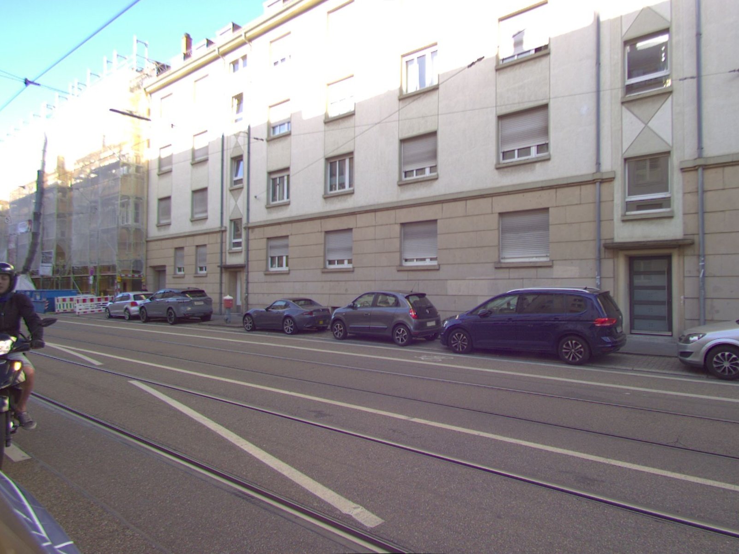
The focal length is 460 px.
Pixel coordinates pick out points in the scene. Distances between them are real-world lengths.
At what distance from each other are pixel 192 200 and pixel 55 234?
665 inches

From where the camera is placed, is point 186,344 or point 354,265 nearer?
point 186,344

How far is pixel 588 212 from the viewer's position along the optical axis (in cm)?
1330

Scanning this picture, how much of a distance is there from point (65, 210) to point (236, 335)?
109 ft

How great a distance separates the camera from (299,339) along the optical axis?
1505 cm

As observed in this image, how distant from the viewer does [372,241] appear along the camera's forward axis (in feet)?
61.3

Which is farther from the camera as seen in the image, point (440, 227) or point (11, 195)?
point (11, 195)

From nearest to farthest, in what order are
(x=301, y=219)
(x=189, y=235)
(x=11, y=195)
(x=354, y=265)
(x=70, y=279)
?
(x=354, y=265)
(x=301, y=219)
(x=189, y=235)
(x=70, y=279)
(x=11, y=195)

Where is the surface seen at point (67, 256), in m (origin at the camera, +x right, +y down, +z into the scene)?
(-22.45, -1.49, 35.54)

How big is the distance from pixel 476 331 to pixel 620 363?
3.20 m

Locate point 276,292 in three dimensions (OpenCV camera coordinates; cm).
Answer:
(-444, 76, 2252)

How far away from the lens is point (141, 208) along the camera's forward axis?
32066 mm

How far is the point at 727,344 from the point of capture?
320 inches

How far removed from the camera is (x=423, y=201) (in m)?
17.0

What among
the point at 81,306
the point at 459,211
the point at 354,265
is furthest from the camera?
the point at 81,306

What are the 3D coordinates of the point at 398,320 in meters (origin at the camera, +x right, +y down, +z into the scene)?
(0.83, 1.18, 12.96)

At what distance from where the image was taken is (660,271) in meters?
12.5

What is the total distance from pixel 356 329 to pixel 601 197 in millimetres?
8117

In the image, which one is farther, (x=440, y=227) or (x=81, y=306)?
(x=81, y=306)

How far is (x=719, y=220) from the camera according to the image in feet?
36.9

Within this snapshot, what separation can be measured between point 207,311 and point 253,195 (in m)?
6.28

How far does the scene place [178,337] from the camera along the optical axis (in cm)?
1520

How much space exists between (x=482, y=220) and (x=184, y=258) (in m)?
19.8
